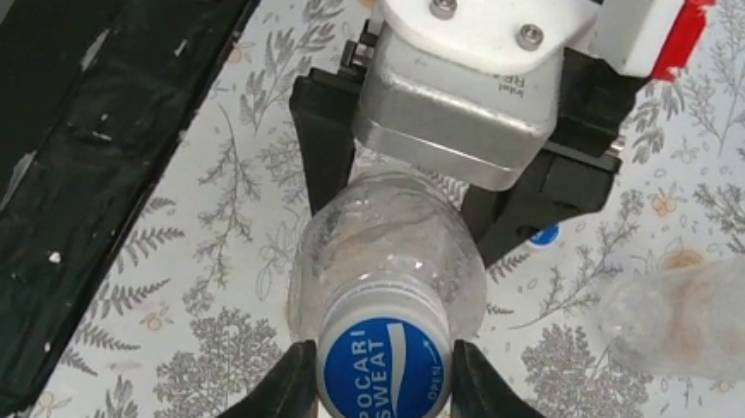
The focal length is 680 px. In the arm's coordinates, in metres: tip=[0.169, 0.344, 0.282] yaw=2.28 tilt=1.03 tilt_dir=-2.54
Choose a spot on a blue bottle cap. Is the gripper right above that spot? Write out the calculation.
Blue bottle cap: at (384, 377)
Going straight down, the gripper lands at: (386, 359)
Gap right in the image ≈ -0.002 m
Gap up in the image ≈ -0.004 m
Image right, in the arm's axes = (cos(yaw), sin(yaw)) = (cos(2.28), sin(2.28)) = (-0.651, 0.759)
Image up, in the arm's axes = (-sin(yaw), cos(yaw)) = (-0.759, -0.651)
Move = gap right × image right + gap up × image up = -0.002 × (-0.651, 0.759) + (-0.004) × (-0.759, -0.651) = (0.004, 0.001) m
Goal = tip + move = (0.169, 0.344) + (0.004, 0.001) = (0.173, 0.345) m
Length of the move = √(0.004² + 0.001²) = 0.004 m
Lined up (within 0.02 m)? 0.004 < 0.02, so yes
